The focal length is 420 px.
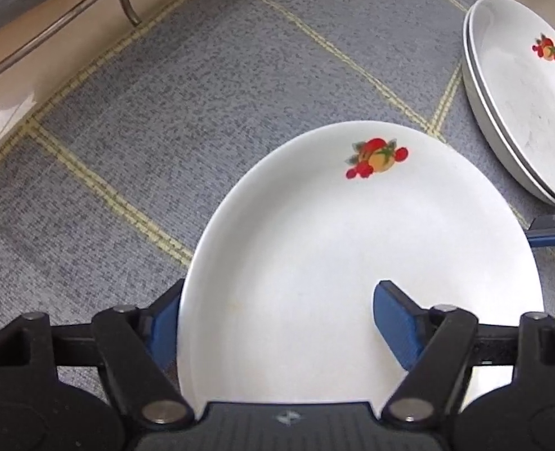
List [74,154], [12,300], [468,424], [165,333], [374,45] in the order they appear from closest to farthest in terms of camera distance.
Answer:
[468,424]
[165,333]
[12,300]
[74,154]
[374,45]

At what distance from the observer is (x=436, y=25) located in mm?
272

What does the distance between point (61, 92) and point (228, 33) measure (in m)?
0.093

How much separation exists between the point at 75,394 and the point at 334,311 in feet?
0.385

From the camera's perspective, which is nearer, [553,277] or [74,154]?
[74,154]

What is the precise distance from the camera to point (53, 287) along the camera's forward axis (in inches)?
5.88

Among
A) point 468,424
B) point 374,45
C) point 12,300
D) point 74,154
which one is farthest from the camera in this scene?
point 374,45

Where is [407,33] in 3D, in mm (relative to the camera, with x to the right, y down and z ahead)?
(89, -131, 258)

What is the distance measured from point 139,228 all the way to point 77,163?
40 millimetres

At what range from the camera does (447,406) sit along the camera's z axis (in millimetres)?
63

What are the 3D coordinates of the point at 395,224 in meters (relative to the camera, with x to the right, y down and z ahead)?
(0.052, 0.000, 0.181)

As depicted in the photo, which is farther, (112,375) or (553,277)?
(553,277)

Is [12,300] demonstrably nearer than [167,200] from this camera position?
Yes

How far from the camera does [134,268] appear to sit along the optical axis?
164mm

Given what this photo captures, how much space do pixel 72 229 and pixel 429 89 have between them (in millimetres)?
222

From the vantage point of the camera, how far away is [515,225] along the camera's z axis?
0.573 ft

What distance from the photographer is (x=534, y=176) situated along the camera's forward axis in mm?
218

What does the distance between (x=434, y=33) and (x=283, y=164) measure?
0.196 m

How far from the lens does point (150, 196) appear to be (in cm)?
17.3

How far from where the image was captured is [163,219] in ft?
0.567

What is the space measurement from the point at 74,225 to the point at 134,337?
9.1 centimetres

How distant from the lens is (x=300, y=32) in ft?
0.734

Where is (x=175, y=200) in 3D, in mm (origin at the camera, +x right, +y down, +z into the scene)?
(-44, -10, 177)
